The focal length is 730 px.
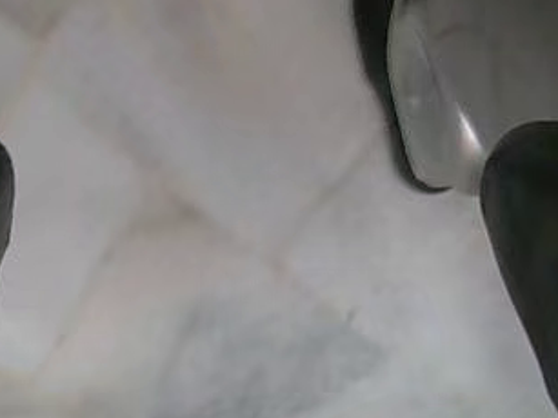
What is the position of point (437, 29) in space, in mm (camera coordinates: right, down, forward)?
(55, -63, 259)

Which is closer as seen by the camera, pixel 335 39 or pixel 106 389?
pixel 335 39

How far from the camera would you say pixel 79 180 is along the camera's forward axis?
0.610 m

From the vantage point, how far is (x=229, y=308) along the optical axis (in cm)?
64.0

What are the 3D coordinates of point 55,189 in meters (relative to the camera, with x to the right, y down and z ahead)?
(-0.191, -0.015, 0.613)

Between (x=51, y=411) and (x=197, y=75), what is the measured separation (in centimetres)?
33.8

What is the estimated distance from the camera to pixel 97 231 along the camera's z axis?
2.044ft

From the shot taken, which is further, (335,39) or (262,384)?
(262,384)

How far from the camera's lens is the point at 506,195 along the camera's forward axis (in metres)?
0.097

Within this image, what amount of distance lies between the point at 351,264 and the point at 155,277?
0.167m

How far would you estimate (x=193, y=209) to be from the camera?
61.7 cm

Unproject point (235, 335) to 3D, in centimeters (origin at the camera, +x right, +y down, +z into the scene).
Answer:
(-3.9, 10.9, 64.7)

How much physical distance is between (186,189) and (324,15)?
0.598 ft

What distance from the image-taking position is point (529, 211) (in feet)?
0.300

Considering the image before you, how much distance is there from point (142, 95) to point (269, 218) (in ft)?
0.484

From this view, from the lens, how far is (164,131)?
0.598 m

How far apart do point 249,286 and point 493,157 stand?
541mm

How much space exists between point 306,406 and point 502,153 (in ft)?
1.946

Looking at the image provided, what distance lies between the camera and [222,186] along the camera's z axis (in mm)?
611

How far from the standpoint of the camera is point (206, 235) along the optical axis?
2.043ft
